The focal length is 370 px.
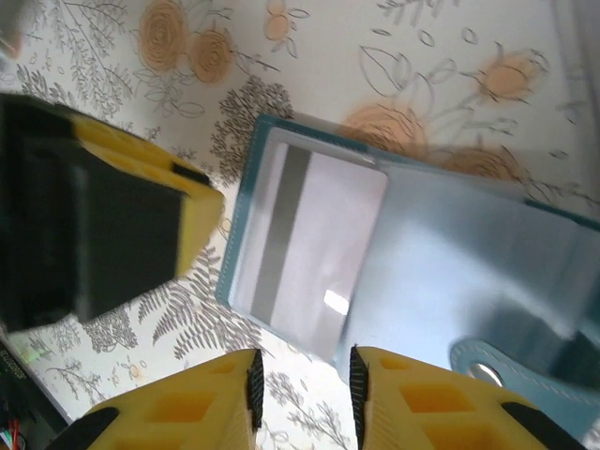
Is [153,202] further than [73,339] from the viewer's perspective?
No

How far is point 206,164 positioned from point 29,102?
8.9 centimetres

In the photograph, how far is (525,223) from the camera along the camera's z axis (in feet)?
0.39

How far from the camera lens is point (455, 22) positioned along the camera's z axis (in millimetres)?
136

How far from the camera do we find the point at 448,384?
0.229 ft

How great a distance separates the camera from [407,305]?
0.14 meters

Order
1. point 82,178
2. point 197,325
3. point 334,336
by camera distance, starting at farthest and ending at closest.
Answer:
1. point 197,325
2. point 334,336
3. point 82,178

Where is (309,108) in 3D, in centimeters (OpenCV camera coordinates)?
(0.3, -5.4, 16.9)

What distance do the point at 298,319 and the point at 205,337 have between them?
0.08m

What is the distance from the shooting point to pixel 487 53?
0.432 feet

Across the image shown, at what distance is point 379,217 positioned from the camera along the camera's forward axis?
145 millimetres

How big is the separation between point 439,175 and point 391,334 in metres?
0.07

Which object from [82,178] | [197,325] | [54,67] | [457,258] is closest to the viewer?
[82,178]

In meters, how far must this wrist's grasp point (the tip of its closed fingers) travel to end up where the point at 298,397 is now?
0.11

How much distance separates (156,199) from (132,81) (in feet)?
0.47

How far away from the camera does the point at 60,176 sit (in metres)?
0.11

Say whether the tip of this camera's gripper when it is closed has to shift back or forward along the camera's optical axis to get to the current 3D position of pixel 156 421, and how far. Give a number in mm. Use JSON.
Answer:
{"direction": "back", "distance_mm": 33}

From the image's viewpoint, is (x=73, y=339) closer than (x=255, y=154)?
No

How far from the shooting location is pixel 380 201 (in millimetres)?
144

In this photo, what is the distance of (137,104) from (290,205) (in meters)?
0.13

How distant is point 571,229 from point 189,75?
0.628 ft

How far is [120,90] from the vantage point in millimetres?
234

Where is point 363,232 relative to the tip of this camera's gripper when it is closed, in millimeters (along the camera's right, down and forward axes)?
(23, -33, 55)

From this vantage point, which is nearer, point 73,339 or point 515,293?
point 515,293

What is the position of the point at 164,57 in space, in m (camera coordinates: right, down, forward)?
(-0.080, -0.097, 0.211)

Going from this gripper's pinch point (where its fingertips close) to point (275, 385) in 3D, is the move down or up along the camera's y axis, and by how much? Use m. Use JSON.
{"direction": "down", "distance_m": 0.052}

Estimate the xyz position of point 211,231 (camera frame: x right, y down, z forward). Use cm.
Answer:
(-4.1, 0.3, 16.3)
